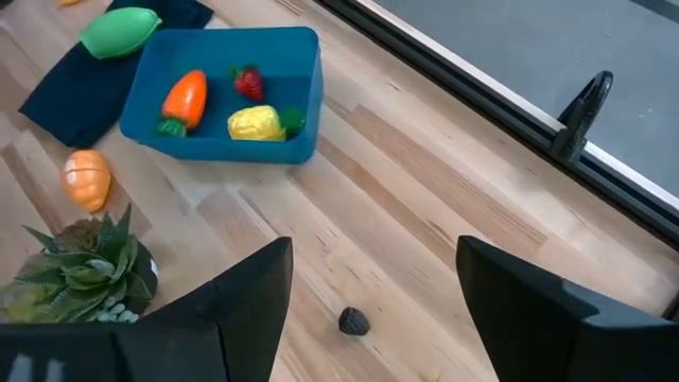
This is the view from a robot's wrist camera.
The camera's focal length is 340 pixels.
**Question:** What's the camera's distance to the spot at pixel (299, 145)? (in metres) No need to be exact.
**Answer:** roughly 0.32 m

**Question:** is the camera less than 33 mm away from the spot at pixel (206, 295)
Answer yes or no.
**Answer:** no

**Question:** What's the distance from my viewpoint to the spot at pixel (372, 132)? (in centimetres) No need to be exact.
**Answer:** roughly 36 cm

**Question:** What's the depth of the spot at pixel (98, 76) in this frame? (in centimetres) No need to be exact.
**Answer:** roughly 42 cm

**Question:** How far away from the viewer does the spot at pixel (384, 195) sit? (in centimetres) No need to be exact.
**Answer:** roughly 34 cm

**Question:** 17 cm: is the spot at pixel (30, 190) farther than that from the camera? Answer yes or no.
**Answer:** yes

